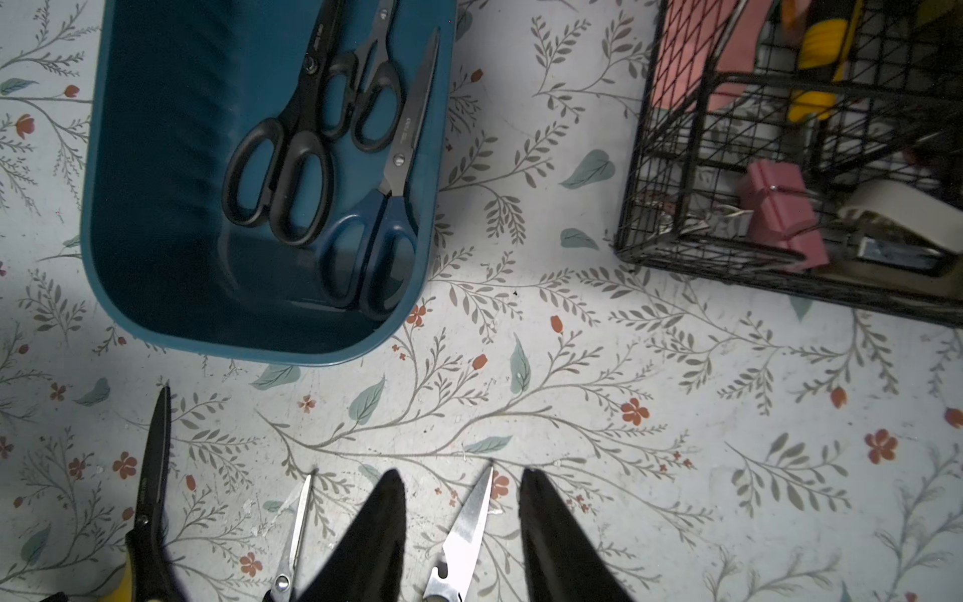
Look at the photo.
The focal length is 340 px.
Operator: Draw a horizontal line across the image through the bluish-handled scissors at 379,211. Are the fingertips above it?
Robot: No.
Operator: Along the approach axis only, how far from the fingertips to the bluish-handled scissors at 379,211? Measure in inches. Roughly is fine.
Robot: 6 in in the pointing direction.
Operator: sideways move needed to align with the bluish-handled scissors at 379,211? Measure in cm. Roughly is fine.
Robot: Estimate: 6 cm left.
